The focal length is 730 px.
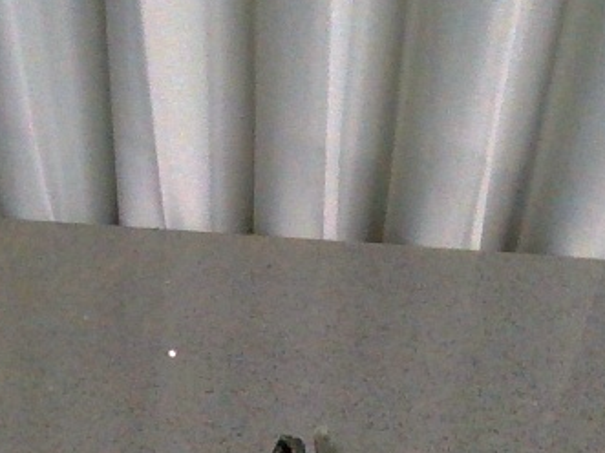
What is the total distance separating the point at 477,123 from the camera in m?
0.649

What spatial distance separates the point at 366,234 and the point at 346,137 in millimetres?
109

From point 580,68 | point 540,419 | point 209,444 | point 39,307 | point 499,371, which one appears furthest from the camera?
point 580,68

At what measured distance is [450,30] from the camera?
616 mm

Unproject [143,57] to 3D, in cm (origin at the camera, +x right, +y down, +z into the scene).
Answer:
(-13.2, -13.9, 61.2)

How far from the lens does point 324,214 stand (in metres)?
0.705

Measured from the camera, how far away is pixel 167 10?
60.3 cm

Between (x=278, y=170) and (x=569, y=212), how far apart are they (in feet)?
0.875

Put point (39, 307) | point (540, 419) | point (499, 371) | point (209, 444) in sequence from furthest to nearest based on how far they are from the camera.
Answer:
point (39, 307) > point (499, 371) > point (540, 419) > point (209, 444)

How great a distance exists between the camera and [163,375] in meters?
0.505

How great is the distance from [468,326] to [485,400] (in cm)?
9.7

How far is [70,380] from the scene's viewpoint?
1.615ft

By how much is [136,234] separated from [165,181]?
74 mm

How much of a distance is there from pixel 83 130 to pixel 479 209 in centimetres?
37.5

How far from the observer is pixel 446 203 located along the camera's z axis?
686mm

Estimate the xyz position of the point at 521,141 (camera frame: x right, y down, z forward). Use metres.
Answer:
(0.197, -0.075, 0.690)

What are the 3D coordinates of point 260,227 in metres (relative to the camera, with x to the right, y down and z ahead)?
(-0.042, 0.002, 0.716)

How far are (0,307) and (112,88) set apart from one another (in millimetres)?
214

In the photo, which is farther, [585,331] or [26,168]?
[26,168]

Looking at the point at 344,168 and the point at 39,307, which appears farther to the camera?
the point at 344,168

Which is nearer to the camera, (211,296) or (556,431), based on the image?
(556,431)

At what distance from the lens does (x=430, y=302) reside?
62.4 cm

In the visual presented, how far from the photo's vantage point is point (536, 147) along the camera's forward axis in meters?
0.697
